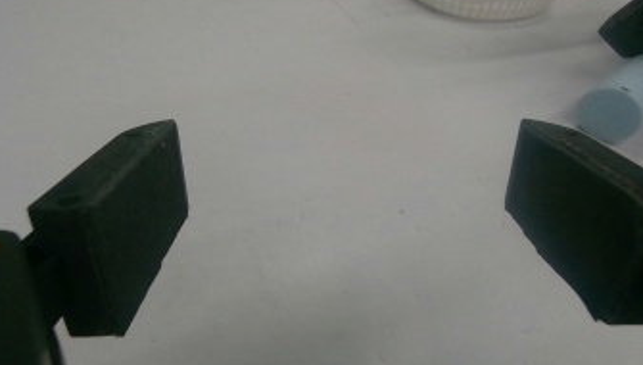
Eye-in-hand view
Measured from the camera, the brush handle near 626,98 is 201 millimetres away.
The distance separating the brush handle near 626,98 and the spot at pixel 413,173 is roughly 115 millimetres.
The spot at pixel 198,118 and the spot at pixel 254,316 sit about 113 millimetres from each other.
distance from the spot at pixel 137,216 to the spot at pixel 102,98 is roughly 167 millimetres
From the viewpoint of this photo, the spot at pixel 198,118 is 213 millimetres away.
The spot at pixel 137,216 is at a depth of 81 millimetres.
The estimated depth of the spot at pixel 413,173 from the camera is 194 millimetres.
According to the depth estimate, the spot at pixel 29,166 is 182 millimetres from the camera.
